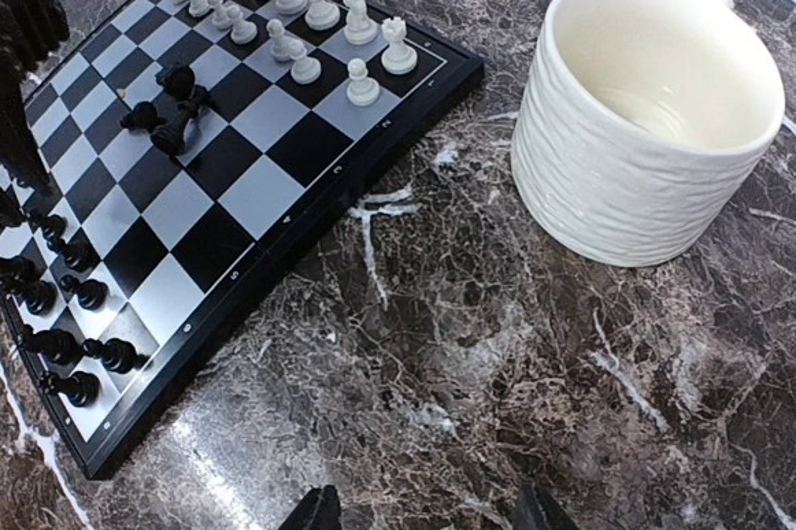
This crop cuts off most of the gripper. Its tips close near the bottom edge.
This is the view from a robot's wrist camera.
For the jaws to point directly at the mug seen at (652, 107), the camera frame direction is up.
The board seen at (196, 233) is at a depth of 7.9 in.
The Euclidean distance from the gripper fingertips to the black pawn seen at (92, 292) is 7.6 in.
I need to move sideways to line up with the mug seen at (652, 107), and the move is 4.1 in right.
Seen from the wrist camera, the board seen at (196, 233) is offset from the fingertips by 4.2 in left.
